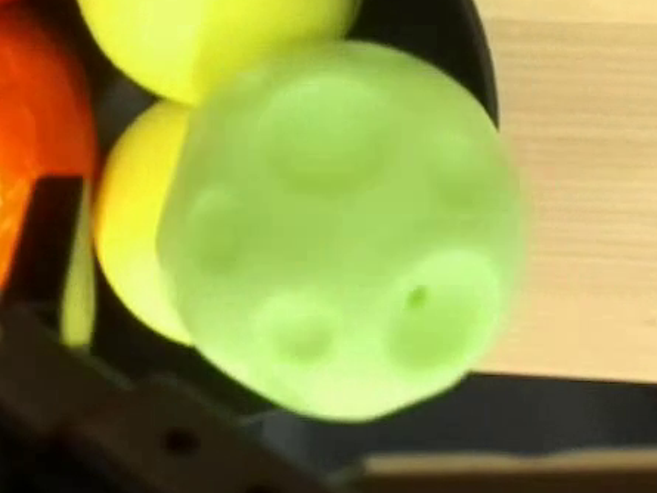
Question: Would you say the surface at <617, 307> sits under 50 cm away from the camera? (Y/N)
Answer: Y.

Question: Depth check: which is nearer the camera, the surface at <270, 11> or the surface at <43, 319>?
Answer: The surface at <43, 319>.

Question: For this image, determine the depth of the surface at <583, 74>.
Answer: Around 24.3 cm.

Question: Is the surface at <470, 55> in excess of 8 cm from the lens? (Y/N)
Answer: Y.

Question: How far away from the viewer does the surface at <71, 64> sit?
Answer: Around 20.8 cm.

Question: what is distance of the surface at <538, 191> to the camera
Answer: Around 26.3 cm.

Question: Distance, the surface at <270, 11> to the surface at <617, 307>?
Answer: Around 14.7 cm.

